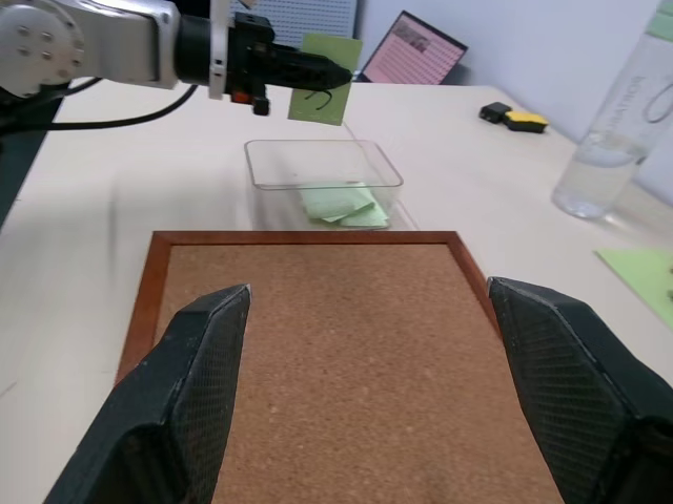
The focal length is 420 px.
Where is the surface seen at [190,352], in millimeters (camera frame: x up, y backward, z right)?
(-16, -66, -23)

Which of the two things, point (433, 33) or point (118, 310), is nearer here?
point (118, 310)

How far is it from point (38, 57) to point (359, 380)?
0.291 m

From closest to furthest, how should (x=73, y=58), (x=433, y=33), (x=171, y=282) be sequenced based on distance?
1. (x=73, y=58)
2. (x=171, y=282)
3. (x=433, y=33)

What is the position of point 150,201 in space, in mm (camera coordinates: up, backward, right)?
(51, -411, -180)

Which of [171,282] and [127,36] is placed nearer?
[127,36]

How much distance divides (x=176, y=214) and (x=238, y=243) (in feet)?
0.260

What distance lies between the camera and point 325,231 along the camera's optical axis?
0.398 metres

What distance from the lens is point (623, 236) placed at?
487mm

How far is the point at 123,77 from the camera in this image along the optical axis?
29.5 centimetres

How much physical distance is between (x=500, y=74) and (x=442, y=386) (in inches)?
31.29

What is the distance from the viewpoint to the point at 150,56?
0.955ft

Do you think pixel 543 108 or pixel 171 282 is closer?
pixel 171 282

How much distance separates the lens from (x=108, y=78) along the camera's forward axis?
0.294m

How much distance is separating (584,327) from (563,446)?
0.021m

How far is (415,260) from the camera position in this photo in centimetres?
38.3

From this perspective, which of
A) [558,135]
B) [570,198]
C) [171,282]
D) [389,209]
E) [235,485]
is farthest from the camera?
[558,135]

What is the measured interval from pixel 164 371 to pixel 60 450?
0.222 metres

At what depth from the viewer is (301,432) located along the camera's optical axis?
0.241 meters

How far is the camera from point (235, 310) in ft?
0.289

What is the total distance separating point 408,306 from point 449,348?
0.155 ft

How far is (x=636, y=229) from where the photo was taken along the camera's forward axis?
0.504m

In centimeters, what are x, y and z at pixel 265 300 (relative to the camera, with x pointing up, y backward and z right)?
(-3.7, -31.9, -5.1)
